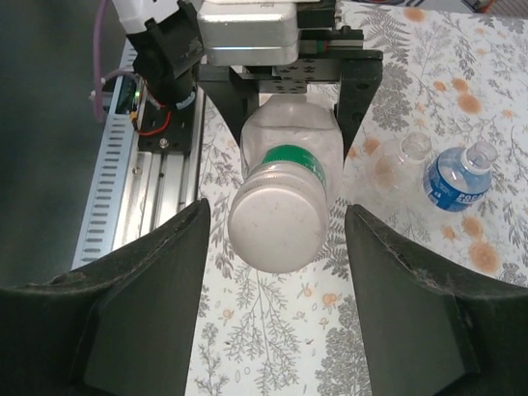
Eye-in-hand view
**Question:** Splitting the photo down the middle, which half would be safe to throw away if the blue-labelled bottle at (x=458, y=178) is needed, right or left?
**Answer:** Left.

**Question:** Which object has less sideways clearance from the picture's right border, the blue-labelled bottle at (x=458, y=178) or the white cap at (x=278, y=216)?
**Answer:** The blue-labelled bottle.

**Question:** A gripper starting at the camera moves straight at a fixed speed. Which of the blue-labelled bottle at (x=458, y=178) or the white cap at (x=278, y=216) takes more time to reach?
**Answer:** The blue-labelled bottle.

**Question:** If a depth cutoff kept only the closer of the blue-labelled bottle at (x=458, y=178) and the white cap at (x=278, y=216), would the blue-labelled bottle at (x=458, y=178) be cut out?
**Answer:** Yes.

